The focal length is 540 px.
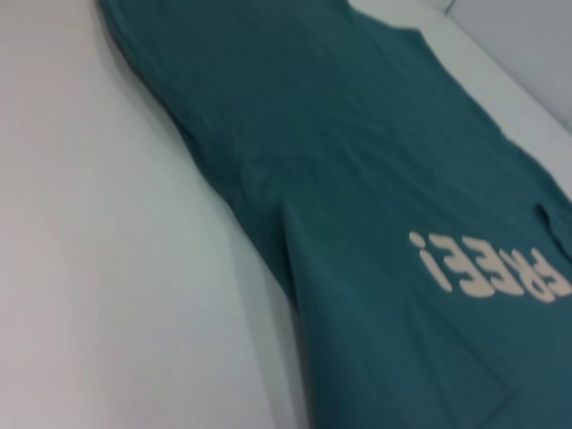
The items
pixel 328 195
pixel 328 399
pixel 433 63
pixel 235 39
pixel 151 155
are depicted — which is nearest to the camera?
pixel 328 399

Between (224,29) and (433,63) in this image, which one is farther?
(433,63)

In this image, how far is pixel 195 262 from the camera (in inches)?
9.80

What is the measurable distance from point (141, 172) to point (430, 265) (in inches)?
7.56

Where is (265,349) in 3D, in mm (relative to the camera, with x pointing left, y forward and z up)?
(6, 233, -57)

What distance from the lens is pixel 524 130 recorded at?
78.4 cm

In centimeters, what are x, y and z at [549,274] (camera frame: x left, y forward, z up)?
(-21.7, 44.3, -4.6)

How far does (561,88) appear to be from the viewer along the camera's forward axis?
0.979 meters

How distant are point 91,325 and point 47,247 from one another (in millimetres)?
39

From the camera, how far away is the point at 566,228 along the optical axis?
54.7 cm

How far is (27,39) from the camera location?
0.309m

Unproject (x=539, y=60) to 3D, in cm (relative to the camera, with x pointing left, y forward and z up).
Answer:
(-47.9, 101.7, 29.2)

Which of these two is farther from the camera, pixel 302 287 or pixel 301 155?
pixel 301 155

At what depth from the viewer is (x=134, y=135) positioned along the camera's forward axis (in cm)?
29.6

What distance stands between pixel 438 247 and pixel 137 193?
215mm

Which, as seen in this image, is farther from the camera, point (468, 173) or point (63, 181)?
point (468, 173)

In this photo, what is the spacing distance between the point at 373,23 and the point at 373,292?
570mm

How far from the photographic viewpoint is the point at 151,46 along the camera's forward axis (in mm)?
379

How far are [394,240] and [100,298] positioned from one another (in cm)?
20.5

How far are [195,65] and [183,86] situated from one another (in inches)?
1.57

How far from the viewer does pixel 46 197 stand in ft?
0.760

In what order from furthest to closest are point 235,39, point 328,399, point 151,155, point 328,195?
point 235,39 → point 328,195 → point 151,155 → point 328,399

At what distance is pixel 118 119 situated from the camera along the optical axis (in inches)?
11.79
